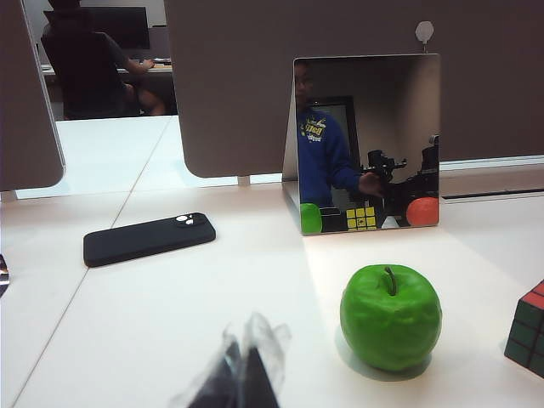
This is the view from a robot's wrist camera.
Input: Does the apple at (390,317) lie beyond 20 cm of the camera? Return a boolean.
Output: True
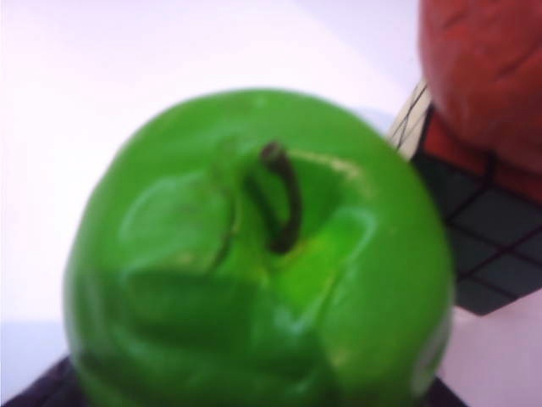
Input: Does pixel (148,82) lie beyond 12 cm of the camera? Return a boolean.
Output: True
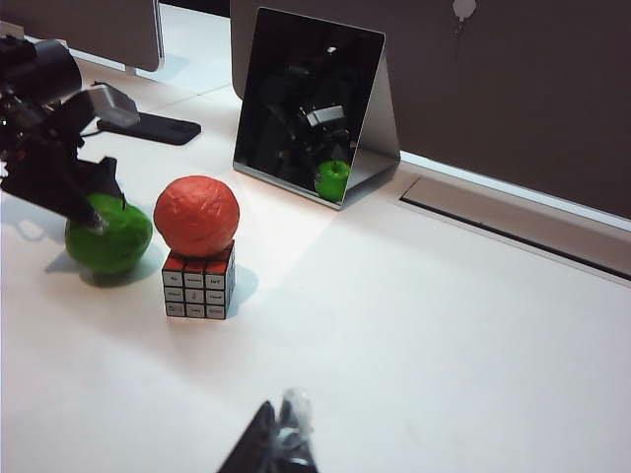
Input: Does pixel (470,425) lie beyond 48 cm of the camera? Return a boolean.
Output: False
